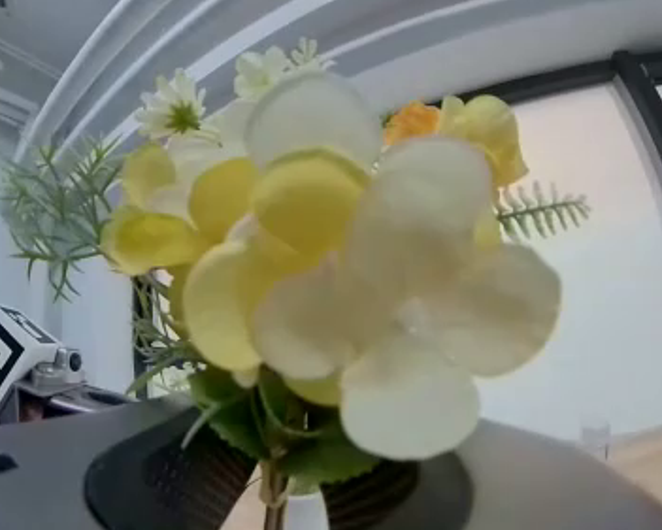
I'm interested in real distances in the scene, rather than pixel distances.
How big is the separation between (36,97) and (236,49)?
7.042ft

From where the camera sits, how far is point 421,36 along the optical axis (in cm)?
70.9

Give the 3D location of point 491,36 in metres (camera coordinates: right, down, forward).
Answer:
(0.496, -0.642, 0.654)

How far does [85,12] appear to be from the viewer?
3.639ft

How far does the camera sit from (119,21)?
54.8 centimetres

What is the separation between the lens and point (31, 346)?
13.5 cm

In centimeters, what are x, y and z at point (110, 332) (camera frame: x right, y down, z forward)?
(-138.4, 46.3, 146.5)

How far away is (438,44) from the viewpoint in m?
0.681

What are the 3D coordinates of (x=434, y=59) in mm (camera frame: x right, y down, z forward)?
(337, -609, 739)

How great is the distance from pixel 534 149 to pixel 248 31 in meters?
1.052

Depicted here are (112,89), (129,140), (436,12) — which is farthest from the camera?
(129,140)

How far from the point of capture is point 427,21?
0.710 meters

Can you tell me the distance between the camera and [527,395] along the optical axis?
82.1cm

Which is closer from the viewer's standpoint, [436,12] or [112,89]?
[436,12]

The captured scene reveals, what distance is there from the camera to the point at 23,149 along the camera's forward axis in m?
0.901

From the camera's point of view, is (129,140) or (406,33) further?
(129,140)

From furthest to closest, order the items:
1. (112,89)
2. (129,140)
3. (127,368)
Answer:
(127,368) > (129,140) > (112,89)

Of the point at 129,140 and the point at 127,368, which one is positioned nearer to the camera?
the point at 129,140

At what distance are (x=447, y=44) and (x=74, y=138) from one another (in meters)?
1.614

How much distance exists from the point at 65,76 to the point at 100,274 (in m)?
1.246

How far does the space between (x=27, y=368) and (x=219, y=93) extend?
1.208 metres

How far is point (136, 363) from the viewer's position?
4.667 feet

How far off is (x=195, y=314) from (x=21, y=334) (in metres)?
0.207
